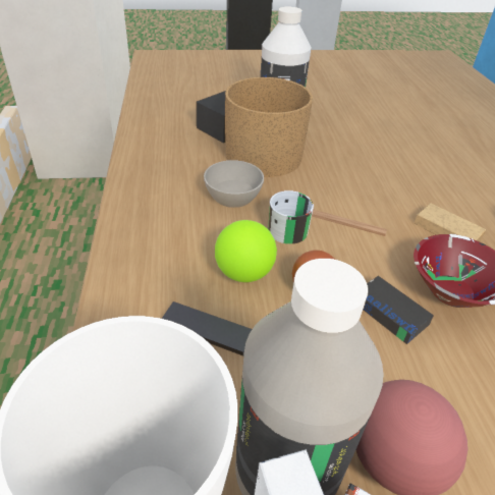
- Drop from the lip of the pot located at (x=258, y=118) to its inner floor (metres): 0.081 m
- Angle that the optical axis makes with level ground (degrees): 43 deg
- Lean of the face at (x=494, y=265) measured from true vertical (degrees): 33 deg
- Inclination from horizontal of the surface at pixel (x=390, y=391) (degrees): 38 deg
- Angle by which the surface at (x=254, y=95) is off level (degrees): 89 deg
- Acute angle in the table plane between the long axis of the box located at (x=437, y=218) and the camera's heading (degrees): 49 deg
